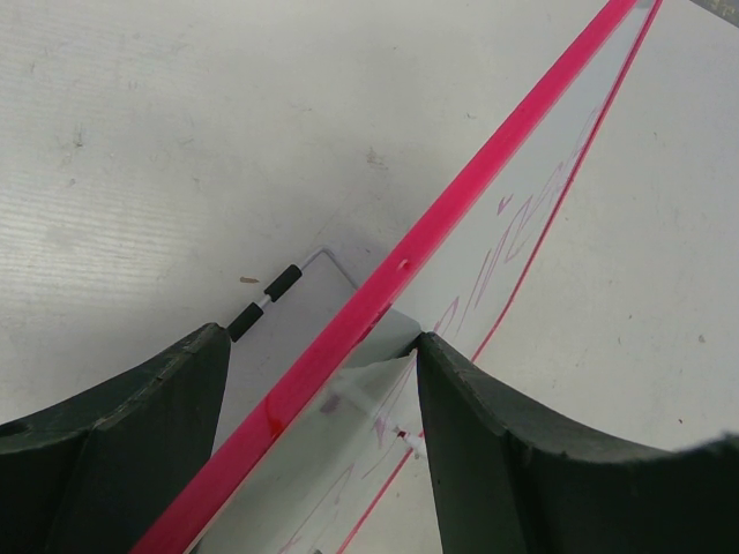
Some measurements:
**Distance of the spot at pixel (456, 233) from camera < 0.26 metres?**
yes

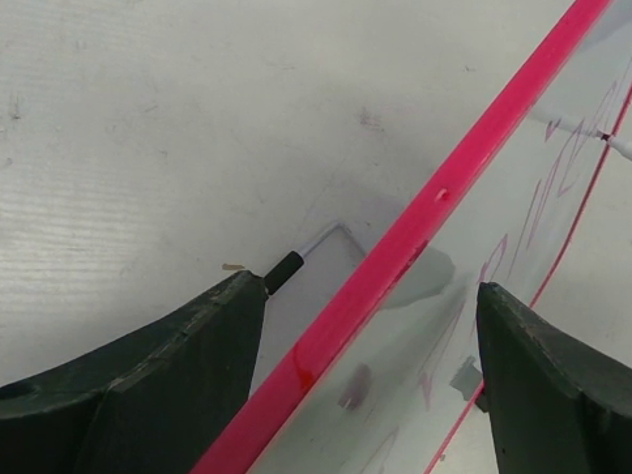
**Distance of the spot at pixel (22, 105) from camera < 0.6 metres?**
yes

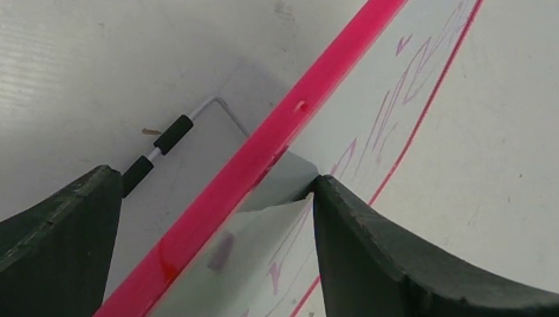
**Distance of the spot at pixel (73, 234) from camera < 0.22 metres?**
yes

